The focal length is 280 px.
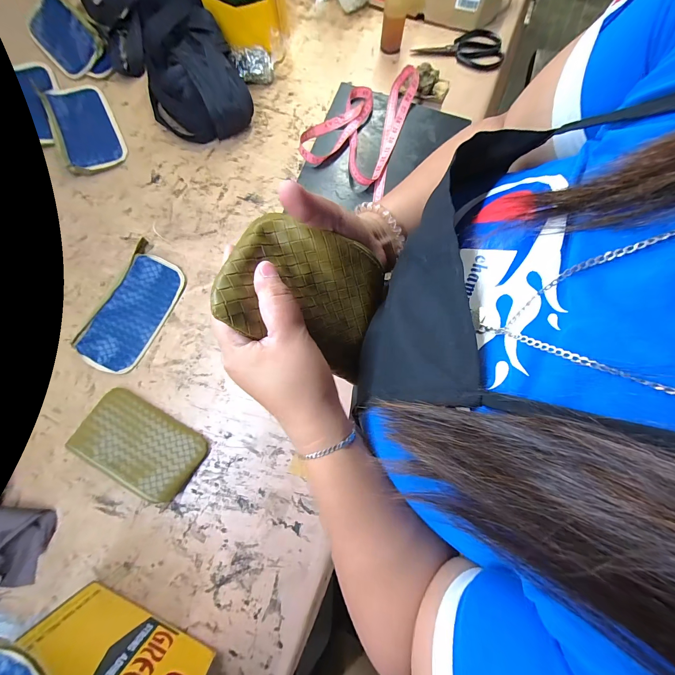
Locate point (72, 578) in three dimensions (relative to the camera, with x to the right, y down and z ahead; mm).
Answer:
(-426, 388, 458)

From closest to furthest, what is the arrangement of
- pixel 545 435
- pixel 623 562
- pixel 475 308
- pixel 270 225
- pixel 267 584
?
pixel 623 562 < pixel 545 435 < pixel 475 308 < pixel 270 225 < pixel 267 584

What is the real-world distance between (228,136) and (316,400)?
2.166 ft

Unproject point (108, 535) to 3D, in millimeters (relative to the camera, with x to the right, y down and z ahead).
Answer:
(-379, 328, 471)

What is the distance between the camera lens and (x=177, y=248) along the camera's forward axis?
56.6 cm

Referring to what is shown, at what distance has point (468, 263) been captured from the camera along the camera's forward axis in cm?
20.2

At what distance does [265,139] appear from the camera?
616 millimetres

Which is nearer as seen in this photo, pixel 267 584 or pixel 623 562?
pixel 623 562

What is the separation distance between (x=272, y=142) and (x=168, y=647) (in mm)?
896

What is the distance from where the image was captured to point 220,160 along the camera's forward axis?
606mm

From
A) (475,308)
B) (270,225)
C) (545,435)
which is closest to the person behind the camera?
(545,435)

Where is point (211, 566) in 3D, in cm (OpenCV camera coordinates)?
(-20.6, 37.3, 46.4)

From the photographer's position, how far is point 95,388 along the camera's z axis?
1.691ft

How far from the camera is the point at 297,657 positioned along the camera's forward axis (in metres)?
0.454

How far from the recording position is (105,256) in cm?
56.4

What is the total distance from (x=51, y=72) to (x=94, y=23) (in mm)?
150

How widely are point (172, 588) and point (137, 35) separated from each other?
3.500 feet

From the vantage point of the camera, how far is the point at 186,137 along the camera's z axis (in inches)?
23.96

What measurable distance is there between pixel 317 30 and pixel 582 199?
85.8 cm

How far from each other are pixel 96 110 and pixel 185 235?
1.193ft

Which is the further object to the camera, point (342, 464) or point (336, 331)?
point (336, 331)

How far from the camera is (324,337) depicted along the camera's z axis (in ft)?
0.768

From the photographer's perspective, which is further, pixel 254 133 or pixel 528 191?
pixel 254 133
